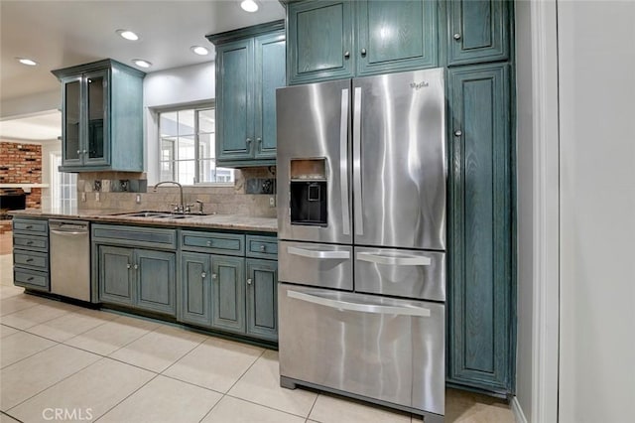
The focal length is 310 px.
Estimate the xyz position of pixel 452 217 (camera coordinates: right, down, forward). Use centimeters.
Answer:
(77, 4, 173)

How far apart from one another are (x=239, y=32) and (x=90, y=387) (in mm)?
2803

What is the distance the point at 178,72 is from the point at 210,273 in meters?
2.37

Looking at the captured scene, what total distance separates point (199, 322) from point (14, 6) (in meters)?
2.83

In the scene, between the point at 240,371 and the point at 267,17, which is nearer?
the point at 240,371

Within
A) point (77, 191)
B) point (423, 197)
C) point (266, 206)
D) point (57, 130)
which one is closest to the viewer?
point (423, 197)

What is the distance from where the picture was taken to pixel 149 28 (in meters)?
2.63

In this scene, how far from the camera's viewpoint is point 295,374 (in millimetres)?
1835

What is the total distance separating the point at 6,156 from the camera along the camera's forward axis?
303 inches

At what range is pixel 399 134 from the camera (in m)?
1.57

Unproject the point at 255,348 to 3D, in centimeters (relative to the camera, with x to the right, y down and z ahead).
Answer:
(-48, 105, 235)

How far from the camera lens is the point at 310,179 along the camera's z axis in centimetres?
177

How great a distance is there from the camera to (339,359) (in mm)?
1703

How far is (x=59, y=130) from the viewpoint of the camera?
710cm

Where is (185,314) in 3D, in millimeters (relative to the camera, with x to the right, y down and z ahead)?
(-1087, 843, 2518)

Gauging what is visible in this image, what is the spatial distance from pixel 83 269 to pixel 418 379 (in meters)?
3.14

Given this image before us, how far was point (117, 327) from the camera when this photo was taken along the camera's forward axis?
2.68m

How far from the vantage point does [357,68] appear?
1.89 m

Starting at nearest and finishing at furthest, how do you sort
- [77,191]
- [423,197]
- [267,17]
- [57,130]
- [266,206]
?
[423,197]
[267,17]
[266,206]
[77,191]
[57,130]

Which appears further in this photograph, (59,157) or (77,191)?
(59,157)

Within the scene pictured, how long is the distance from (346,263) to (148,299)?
1.98 m

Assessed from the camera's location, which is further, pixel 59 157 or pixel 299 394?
pixel 59 157

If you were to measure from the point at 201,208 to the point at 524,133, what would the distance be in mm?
2871
